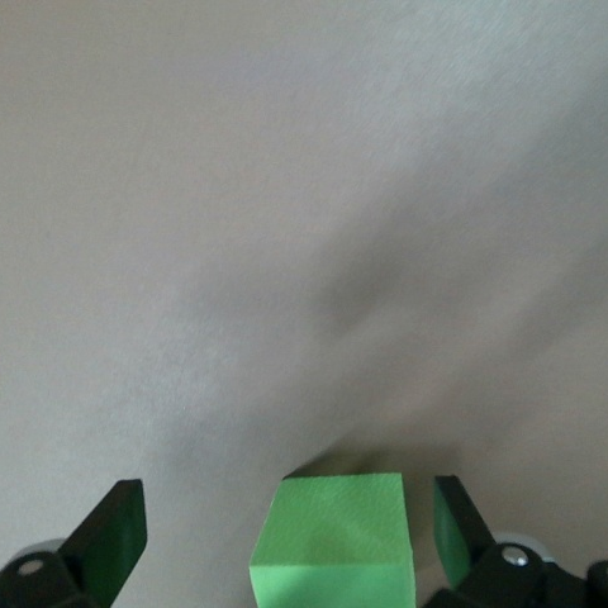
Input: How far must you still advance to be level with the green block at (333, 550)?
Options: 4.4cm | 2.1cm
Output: 2.1cm
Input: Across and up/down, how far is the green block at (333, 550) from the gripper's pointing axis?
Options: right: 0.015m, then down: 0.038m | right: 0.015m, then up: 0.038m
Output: right: 0.015m, then down: 0.038m
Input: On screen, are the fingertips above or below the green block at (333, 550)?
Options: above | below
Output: above
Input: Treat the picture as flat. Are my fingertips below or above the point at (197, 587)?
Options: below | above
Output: above
